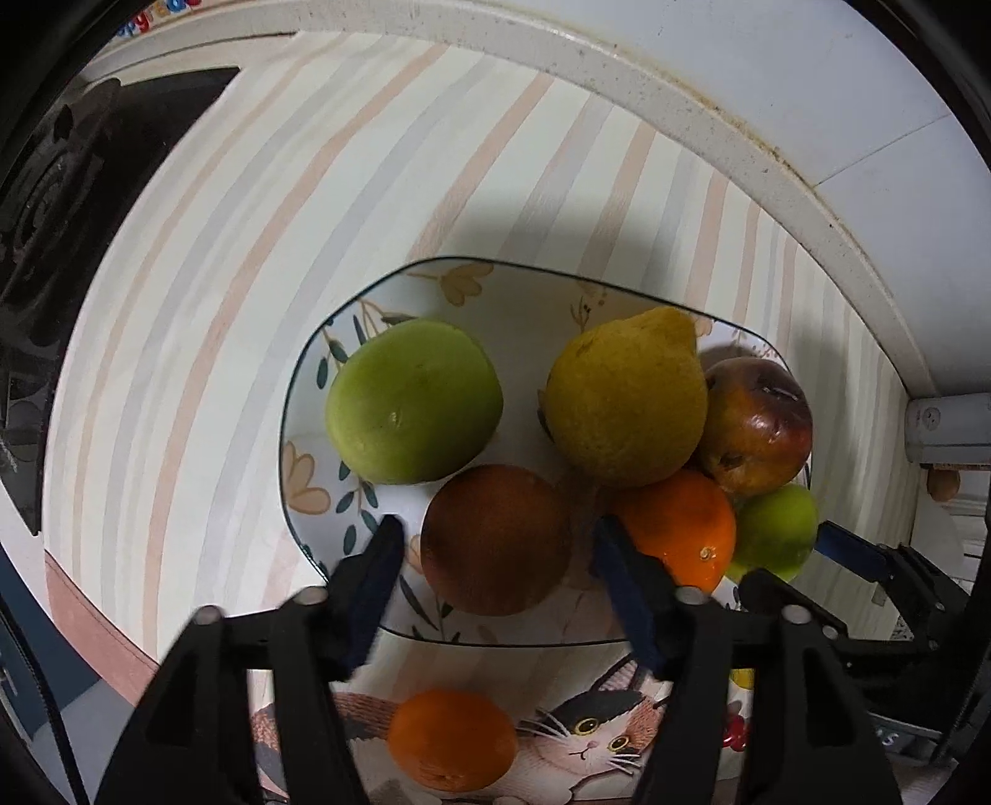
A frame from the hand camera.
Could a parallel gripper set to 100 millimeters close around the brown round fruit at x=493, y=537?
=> Yes
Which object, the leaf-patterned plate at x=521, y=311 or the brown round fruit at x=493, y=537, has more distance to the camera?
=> leaf-patterned plate
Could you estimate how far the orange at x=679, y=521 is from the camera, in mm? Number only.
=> 124
